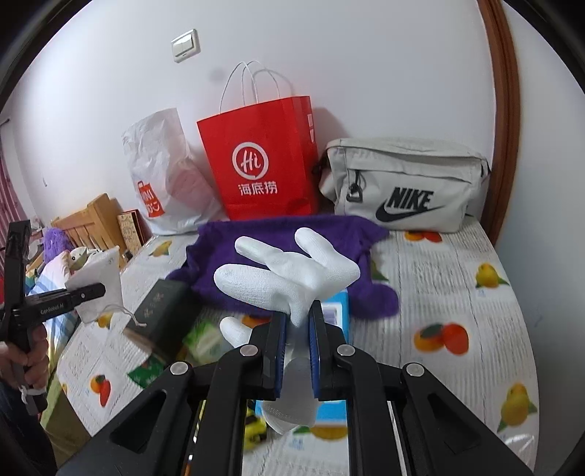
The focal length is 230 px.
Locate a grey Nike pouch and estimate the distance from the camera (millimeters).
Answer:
(402, 190), 381 millimeters

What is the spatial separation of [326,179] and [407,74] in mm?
329

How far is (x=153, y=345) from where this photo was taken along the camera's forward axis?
0.785ft

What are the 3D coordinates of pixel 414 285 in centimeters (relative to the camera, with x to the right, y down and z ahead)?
(18.8, 5.8, 32.4)

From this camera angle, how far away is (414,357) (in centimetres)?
23.2

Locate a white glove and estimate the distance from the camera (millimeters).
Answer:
(293,275), 133 millimeters

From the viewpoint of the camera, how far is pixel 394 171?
377 millimetres

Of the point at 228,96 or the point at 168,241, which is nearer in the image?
the point at 228,96

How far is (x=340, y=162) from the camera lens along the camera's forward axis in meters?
0.419

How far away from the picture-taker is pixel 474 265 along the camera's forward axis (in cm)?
32.4

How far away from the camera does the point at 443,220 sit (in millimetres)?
387

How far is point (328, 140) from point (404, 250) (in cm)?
31.3

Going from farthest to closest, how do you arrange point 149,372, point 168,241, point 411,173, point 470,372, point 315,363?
point 168,241
point 411,173
point 149,372
point 470,372
point 315,363

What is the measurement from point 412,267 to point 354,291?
14.3 cm

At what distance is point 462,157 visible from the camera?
0.330m

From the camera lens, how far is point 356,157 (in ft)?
1.301

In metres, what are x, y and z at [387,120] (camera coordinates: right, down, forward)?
(0.209, -0.299, 0.432)

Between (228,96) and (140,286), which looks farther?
(228,96)

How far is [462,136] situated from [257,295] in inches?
23.33
